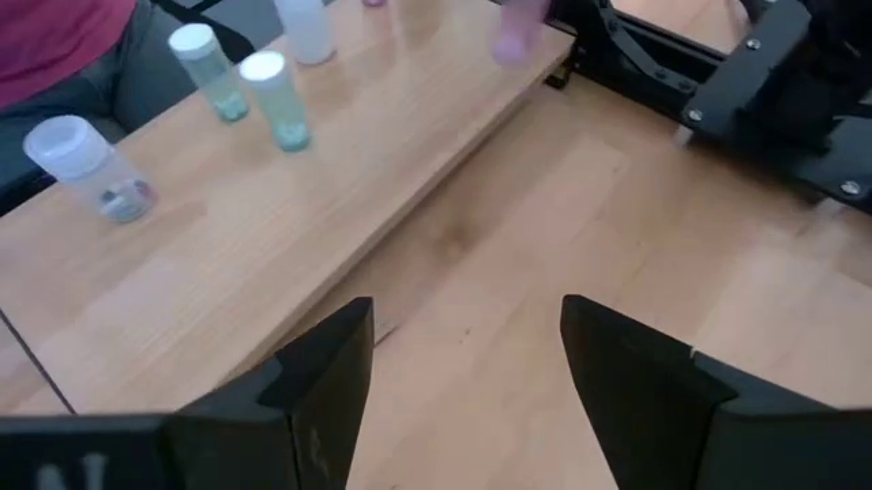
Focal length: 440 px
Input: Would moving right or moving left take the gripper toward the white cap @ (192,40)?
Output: left
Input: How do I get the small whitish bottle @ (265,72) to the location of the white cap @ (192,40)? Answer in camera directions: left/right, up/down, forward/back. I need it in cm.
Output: left 5.3 cm, up 2.9 cm, forward 2.0 cm
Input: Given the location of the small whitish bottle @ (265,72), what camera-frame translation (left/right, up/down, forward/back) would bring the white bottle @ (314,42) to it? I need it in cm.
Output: left 0.4 cm, down 5.5 cm, back 8.2 cm
